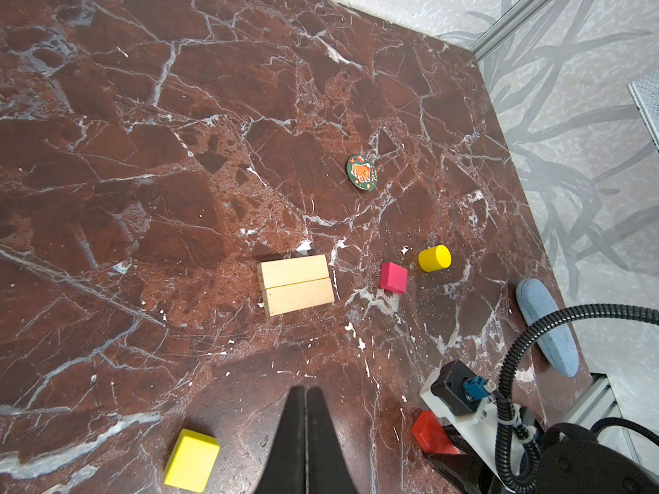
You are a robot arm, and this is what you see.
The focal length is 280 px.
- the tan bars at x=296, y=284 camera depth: 11.1 inches.
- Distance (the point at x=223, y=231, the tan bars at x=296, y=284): 3.5 inches.
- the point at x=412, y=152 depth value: 18.2 inches.
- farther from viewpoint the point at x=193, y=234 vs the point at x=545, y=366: The point at x=545, y=366.
